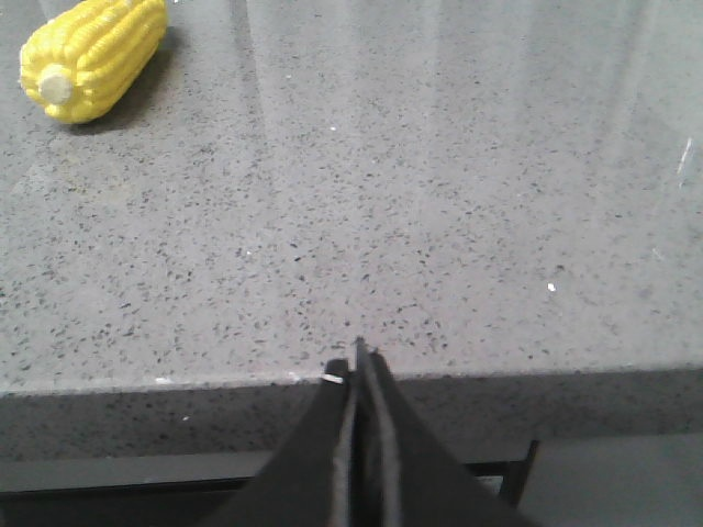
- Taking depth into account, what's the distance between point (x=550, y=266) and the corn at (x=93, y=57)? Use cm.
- Roughly 24.0 cm in a straight line.
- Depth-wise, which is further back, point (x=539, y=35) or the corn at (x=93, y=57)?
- Point (x=539, y=35) is farther.
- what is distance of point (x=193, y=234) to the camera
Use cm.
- Maybe 22.2 cm.
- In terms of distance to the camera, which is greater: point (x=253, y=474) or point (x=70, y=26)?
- Point (x=70, y=26) sits farther back.
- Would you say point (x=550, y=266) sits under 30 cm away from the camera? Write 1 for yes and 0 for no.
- 1
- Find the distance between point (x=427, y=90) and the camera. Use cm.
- It's roughly 32.5 cm from the lens.
